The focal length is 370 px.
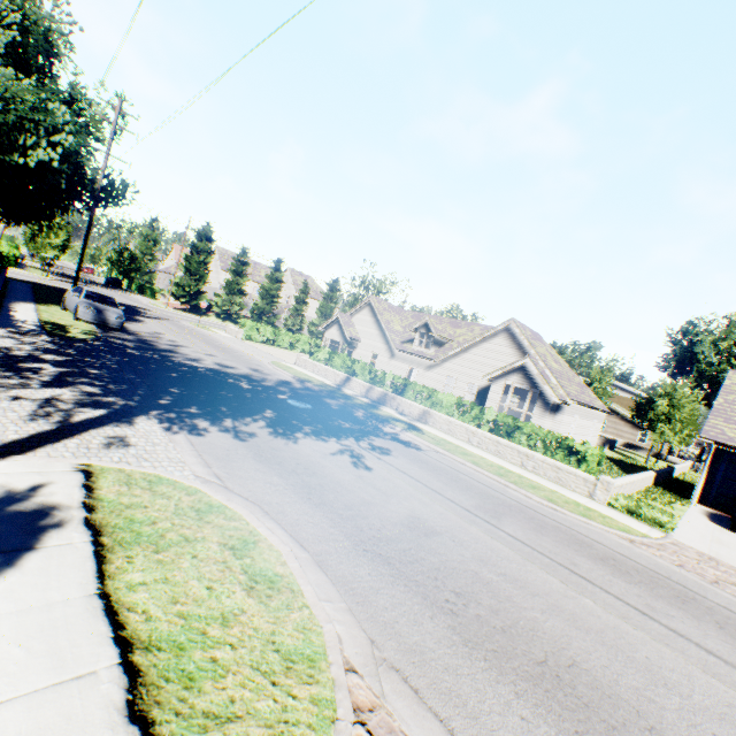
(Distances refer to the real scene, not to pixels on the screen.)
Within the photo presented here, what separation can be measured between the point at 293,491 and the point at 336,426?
236 inches

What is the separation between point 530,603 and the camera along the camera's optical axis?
18.2 ft

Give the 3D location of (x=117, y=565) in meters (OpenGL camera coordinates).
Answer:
(-2.59, -2.04, -3.81)

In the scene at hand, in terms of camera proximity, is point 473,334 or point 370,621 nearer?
point 370,621

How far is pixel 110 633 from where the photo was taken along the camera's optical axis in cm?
309

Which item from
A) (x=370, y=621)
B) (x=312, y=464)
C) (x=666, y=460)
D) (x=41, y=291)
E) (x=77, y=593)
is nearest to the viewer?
(x=77, y=593)

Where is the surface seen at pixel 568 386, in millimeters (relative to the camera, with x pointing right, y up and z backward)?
(13386, -1266, -24547)

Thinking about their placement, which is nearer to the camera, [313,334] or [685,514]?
[685,514]

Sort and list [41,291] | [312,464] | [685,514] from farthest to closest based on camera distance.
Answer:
[41,291] > [685,514] > [312,464]

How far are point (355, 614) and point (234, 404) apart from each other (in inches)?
339

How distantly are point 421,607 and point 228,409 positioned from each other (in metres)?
7.95

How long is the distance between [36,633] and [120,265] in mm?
72524

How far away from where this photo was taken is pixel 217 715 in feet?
8.89

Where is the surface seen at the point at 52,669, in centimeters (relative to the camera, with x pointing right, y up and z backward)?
(-230, -220, -269)

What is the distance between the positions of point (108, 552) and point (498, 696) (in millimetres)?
4319

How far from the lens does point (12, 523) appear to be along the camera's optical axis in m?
3.94

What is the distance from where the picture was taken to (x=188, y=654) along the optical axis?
10.2ft

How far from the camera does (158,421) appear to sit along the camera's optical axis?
8.25 meters

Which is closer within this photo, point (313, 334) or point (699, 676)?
point (699, 676)

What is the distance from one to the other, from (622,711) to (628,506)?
33.8 ft

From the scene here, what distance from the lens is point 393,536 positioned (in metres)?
6.35

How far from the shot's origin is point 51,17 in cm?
1789

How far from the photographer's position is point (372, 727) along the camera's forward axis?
304cm
